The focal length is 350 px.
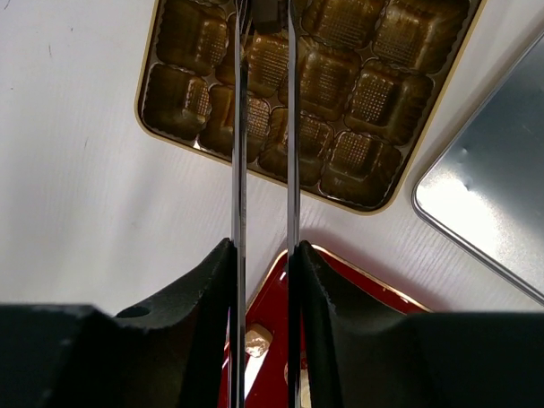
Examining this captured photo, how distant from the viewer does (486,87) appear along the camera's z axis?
23.7cm

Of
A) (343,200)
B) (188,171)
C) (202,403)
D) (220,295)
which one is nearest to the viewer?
(202,403)

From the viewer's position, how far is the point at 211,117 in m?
0.24

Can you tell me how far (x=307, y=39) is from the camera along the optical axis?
0.792ft

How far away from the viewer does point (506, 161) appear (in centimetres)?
24.4

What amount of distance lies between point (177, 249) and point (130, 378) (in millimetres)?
278

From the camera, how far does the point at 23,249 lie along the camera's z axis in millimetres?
355

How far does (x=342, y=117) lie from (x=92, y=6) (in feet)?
0.72

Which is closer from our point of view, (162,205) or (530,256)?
(530,256)

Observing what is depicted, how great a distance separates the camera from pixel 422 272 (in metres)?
0.28

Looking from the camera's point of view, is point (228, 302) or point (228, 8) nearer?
point (228, 302)

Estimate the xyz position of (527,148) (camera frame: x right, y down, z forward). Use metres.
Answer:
(0.177, -0.038, 0.240)

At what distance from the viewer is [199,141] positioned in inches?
9.20

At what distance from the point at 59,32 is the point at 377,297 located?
1.128 feet

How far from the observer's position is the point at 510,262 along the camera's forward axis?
10.20 inches

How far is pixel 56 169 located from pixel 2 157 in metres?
0.06

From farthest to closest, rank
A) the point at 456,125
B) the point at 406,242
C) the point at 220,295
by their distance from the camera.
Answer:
1. the point at 406,242
2. the point at 456,125
3. the point at 220,295

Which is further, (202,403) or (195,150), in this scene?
(195,150)

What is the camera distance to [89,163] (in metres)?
0.32

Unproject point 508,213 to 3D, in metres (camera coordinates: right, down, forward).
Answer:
(0.171, 0.007, 0.251)

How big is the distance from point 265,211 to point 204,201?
54 millimetres

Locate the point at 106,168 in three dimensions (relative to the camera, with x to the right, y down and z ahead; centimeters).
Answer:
(-14.9, -3.2, 31.3)

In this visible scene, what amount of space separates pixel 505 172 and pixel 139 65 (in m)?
0.29
